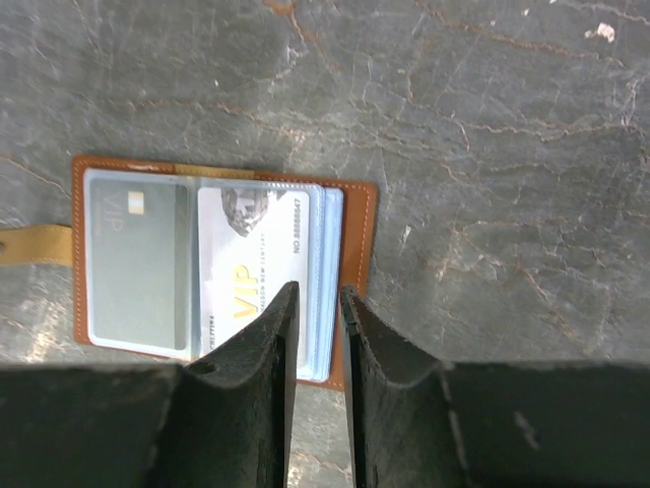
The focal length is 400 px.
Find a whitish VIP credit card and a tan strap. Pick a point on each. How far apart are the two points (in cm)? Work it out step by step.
Whitish VIP credit card: at (254, 239), depth ≈ 18.9 cm
Tan strap: at (39, 244), depth ≈ 22.2 cm
Gap across the image ≈ 12.8 cm
Depth gap = 22.2 - 18.9 = 3.3 cm
Distance = √(gap across the image² + depth gap²) = √(12.8² + 3.3²) = 13.2 cm
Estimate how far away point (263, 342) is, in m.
0.09
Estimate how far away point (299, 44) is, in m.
0.18
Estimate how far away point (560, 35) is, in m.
0.16
